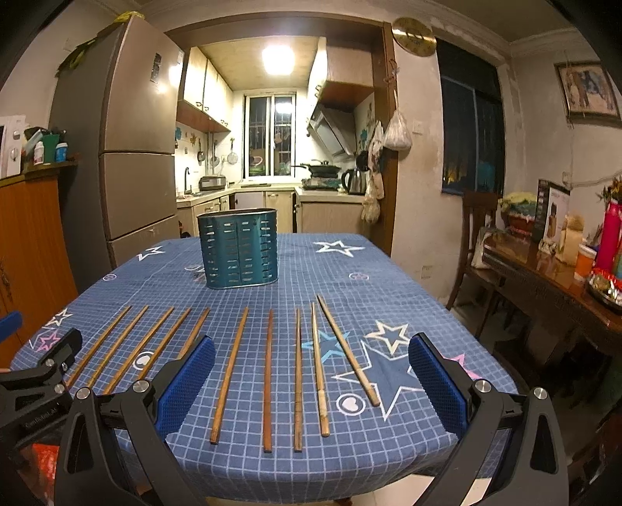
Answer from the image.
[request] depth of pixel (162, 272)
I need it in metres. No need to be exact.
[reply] 0.50 m
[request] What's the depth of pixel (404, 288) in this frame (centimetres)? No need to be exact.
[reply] 45 cm
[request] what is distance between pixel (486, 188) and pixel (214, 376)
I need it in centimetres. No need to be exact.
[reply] 219 cm
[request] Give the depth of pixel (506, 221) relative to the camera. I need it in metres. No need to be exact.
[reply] 1.46 m
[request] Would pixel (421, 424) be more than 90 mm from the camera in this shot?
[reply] yes
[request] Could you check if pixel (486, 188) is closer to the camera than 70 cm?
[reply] no
